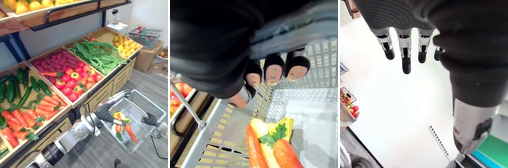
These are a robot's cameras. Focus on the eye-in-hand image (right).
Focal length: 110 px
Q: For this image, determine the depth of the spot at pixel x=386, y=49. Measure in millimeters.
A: 149
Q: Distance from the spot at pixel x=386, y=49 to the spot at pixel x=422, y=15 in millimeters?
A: 100
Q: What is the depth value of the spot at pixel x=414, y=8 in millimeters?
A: 62
